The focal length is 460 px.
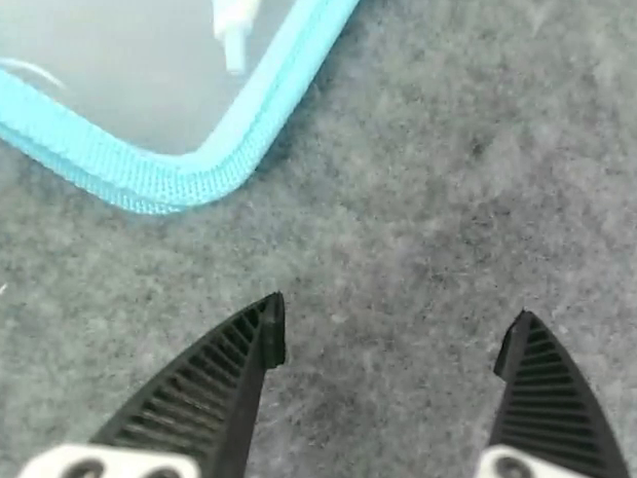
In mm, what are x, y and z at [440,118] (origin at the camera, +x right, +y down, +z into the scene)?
(39, -38, 147)

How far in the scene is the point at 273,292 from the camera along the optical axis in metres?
0.14

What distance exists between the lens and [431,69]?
0.15 m

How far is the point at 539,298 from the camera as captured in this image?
14.8cm

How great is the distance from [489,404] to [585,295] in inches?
1.87

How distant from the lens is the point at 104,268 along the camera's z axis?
0.13m

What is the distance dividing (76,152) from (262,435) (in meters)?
0.09

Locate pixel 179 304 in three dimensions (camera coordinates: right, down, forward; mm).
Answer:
(-40, 19, 133)

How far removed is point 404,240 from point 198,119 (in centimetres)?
7.1

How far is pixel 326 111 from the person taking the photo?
142 mm

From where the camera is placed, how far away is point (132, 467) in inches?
2.81

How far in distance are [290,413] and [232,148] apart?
7.8 centimetres

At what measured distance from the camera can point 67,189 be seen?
0.428ft

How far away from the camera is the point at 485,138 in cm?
14.8

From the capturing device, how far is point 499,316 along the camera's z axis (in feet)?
0.48

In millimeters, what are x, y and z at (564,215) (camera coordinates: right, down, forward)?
(80, -8, 151)

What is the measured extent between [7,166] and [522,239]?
0.15 metres
